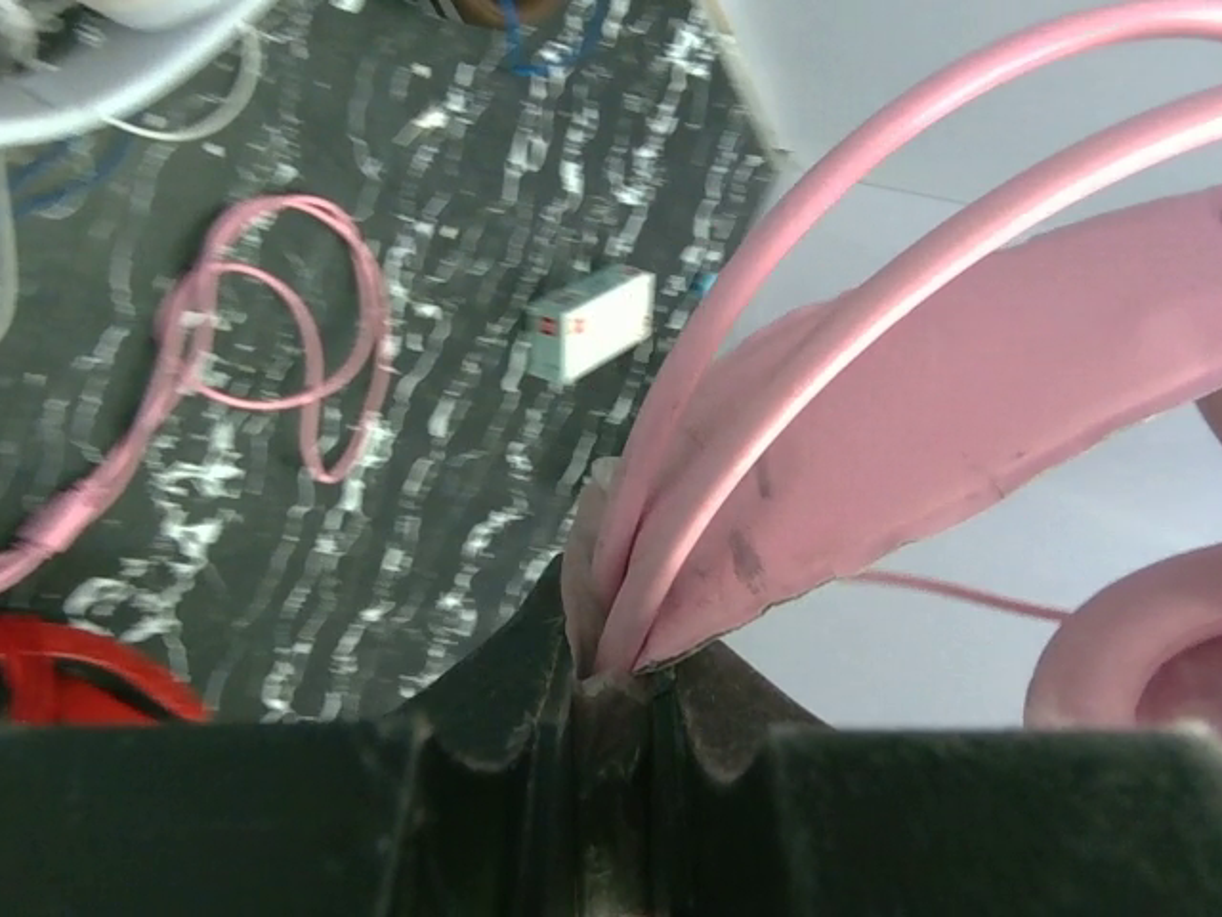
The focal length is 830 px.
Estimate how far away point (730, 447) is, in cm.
9.5
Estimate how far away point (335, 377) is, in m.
0.453
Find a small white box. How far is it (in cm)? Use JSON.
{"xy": [592, 316], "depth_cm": 59.6}
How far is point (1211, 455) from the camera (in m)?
0.721
